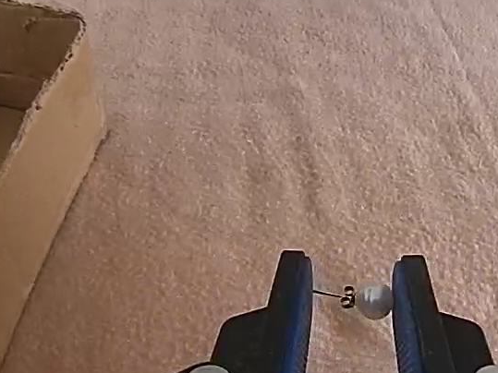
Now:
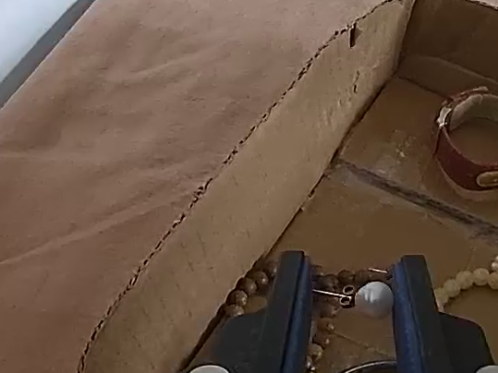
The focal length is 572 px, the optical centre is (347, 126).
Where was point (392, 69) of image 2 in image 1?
out of view
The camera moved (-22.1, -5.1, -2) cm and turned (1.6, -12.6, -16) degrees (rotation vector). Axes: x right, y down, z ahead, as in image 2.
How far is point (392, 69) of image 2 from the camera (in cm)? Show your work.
Same point in image 1: out of view, so can't triangulate
Estimated depth ≈ 32.0 cm
